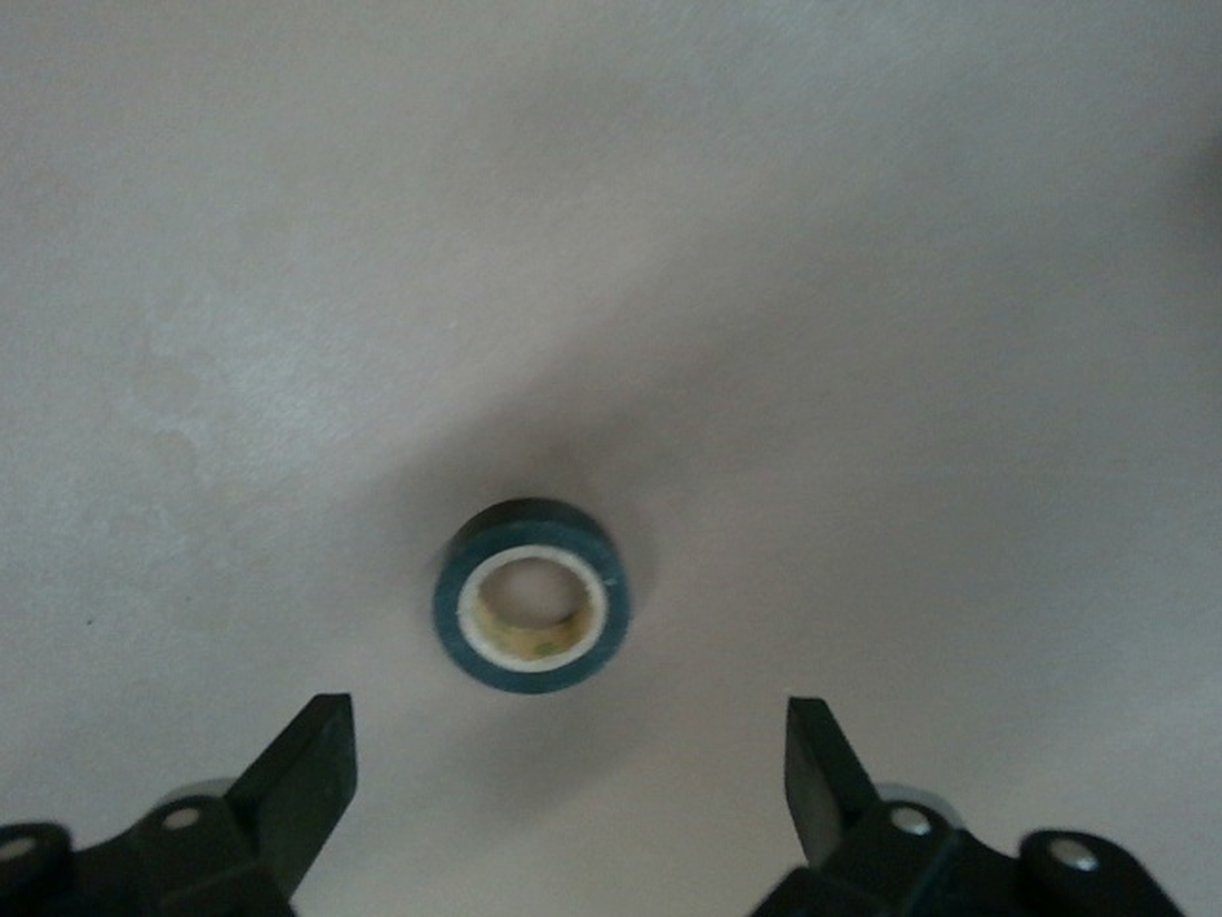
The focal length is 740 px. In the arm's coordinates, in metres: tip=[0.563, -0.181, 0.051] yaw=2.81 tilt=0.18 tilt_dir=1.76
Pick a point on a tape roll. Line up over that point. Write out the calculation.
Tape roll: at (531, 621)
Going straight down, the gripper lands at: (566, 657)
Offset right in the picture ≈ -0.010 m
Offset up in the picture ≈ 0.003 m
Picture right, in the arm's axes = (cos(yaw), sin(yaw)) = (cos(2.81), sin(2.81)) = (-0.946, 0.326)
Picture up, in the arm's axes = (-sin(yaw), cos(yaw)) = (-0.326, -0.946)
Move = offset right × picture right + offset up × picture up = -0.010 × (-0.946, 0.326) + 0.003 × (-0.326, -0.946) = (0.008, -0.006) m
Goal = tip + move = (0.563, -0.181) + (0.008, -0.006) = (0.571, -0.187) m
Length of the move = √(0.008² + (-0.006)²) = 0.010 m
Lined up to begin with (within 0.02 m)? 0.010 < 0.02, so yes
